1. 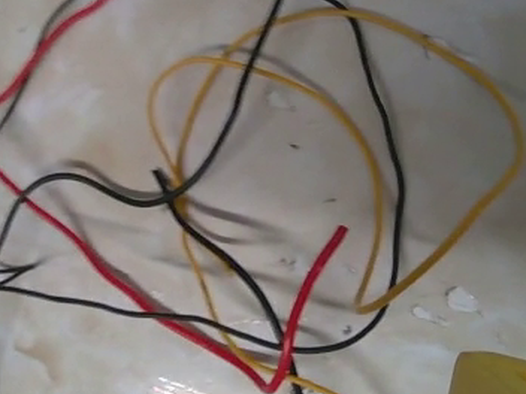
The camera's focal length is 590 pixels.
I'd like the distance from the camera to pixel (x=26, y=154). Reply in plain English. Pixel (x=26, y=154) has a depth from the camera of 23.6 cm.
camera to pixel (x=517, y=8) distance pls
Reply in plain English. Looking through the camera, pixel (x=517, y=8) is about 16.5 cm away.
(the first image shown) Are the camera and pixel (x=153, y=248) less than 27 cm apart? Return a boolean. True
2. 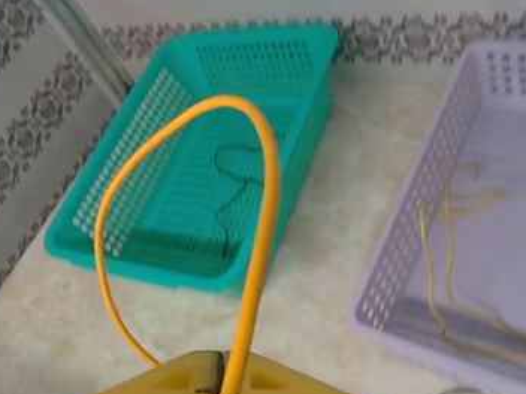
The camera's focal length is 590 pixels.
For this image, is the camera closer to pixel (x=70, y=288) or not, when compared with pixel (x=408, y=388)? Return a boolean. False
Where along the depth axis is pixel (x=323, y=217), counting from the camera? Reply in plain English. Pixel (x=323, y=217) appears at a camera distance of 65.8 cm.
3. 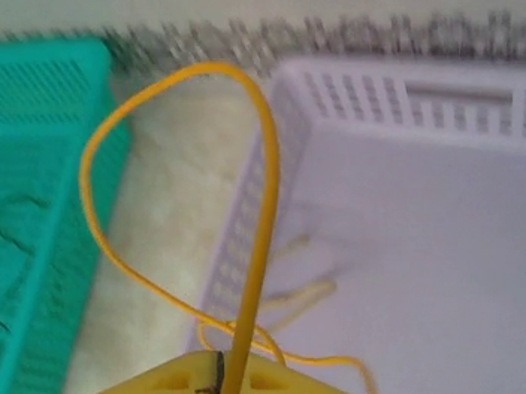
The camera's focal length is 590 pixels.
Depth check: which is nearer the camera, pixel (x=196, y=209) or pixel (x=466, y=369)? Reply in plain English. Between pixel (x=196, y=209) and pixel (x=466, y=369), the one more in the foreground is pixel (x=466, y=369).
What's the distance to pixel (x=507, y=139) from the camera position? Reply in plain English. The camera's distance to pixel (x=507, y=139) comes out to 42.4 cm.
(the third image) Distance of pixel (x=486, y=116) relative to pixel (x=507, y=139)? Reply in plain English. Straight-line distance, pixel (x=507, y=139) to pixel (x=486, y=116): 2.8 cm.
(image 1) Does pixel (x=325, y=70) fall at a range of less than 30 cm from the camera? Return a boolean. True
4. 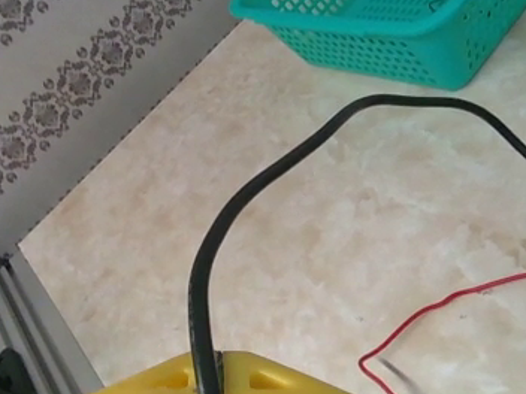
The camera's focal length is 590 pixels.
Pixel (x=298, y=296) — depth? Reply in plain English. The distance between the lens and pixel (x=298, y=296) is 46.1 cm.
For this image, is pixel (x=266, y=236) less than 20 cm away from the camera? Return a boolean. False
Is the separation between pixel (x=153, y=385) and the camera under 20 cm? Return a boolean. True
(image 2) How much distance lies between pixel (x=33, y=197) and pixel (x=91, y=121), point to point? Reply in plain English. A string stretched from pixel (x=33, y=197) to pixel (x=91, y=121) would measure 16.2 cm.
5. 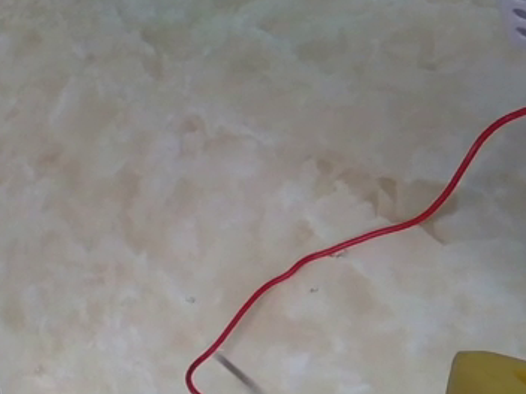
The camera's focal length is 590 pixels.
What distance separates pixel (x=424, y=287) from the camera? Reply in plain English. From the lens, pixel (x=424, y=287) is about 27.5 cm away.
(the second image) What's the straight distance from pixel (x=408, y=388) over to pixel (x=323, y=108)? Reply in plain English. The distance from pixel (x=408, y=388) to pixel (x=323, y=108) is 32.6 cm.
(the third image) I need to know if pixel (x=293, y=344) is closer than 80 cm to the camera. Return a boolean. True
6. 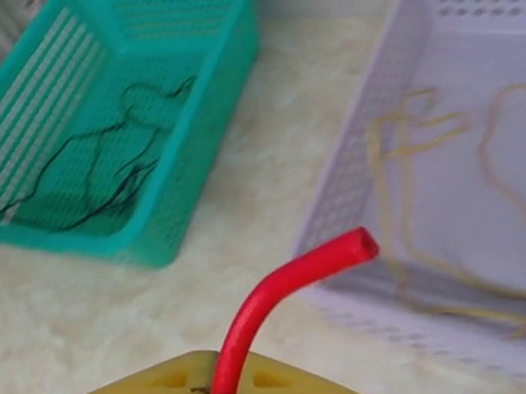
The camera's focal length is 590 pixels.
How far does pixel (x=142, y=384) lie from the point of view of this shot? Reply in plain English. Measured from the camera, pixel (x=142, y=384) is 8.0 cm away.
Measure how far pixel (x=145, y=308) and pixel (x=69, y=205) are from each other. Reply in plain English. A straight line from pixel (x=145, y=308) to pixel (x=69, y=205) would be 15.9 cm long.
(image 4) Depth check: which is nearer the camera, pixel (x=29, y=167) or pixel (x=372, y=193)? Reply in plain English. Of pixel (x=29, y=167) and pixel (x=372, y=193), the camera is closer to pixel (x=372, y=193).
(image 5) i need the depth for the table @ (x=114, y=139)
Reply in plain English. Looking through the camera, the table @ (x=114, y=139) is about 38.9 cm away.
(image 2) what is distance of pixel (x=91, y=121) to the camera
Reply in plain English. Pixel (x=91, y=121) sits 95.7 cm from the camera.
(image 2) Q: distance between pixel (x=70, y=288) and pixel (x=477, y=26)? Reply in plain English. The estimated distance from pixel (x=477, y=26) to pixel (x=70, y=288) is 56.3 cm.
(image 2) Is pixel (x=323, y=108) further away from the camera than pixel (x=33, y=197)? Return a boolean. False
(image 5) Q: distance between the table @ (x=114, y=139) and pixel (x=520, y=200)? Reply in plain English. As the crow flies, the table @ (x=114, y=139) to pixel (x=520, y=200) is 24.8 cm.
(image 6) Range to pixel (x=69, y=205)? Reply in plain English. Pixel (x=69, y=205) sits 58.9 cm from the camera.
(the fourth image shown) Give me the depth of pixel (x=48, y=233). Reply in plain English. The camera is separated from pixel (x=48, y=233) by 69.2 cm.
